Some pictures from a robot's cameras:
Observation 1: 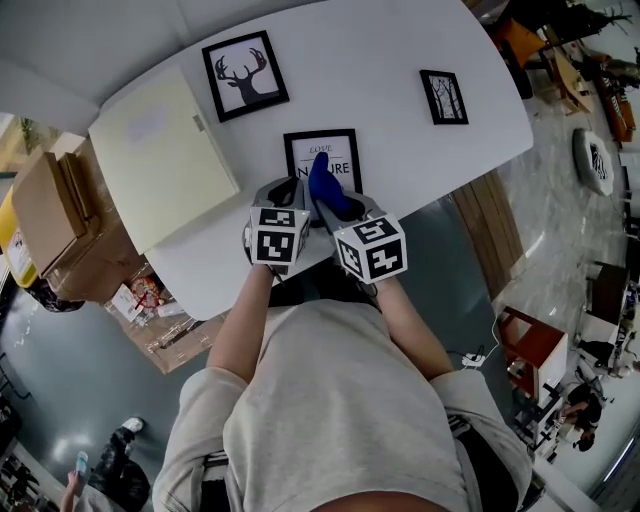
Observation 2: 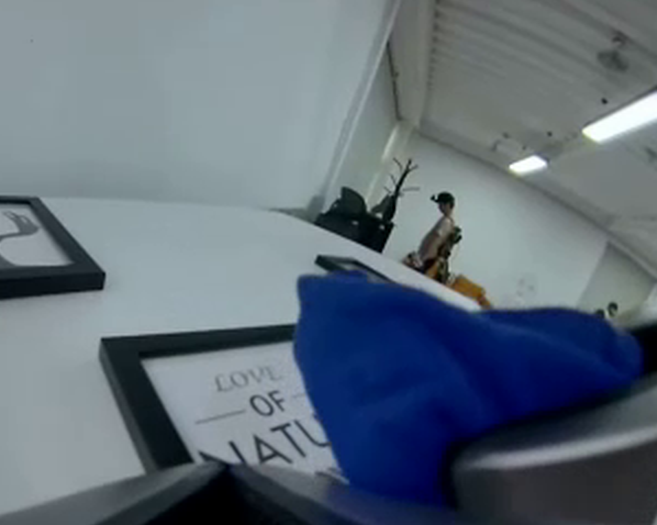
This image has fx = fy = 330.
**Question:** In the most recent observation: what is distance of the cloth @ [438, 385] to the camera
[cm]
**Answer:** The camera sees the cloth @ [438, 385] at a depth of 8.3 cm.

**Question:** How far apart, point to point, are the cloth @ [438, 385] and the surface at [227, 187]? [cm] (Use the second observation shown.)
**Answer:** The real-world distance between the cloth @ [438, 385] and the surface at [227, 187] is approximately 91.9 cm.

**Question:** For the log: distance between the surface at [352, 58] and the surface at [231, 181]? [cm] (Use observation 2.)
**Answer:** A string stretched from the surface at [352, 58] to the surface at [231, 181] would measure 105.9 cm.

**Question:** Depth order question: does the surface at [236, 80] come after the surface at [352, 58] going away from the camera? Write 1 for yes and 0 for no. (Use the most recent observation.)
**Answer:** 0

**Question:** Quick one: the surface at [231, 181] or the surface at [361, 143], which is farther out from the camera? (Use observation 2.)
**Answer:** Of the surface at [361, 143] and the surface at [231, 181], the one sitting further away is the surface at [361, 143].

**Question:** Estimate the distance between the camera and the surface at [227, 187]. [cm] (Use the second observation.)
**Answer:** As far as I can tell, the surface at [227, 187] is 91.2 cm from the camera.

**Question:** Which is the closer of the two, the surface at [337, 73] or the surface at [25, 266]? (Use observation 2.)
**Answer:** Of the surface at [337, 73] and the surface at [25, 266], the camera is closer to the surface at [25, 266].

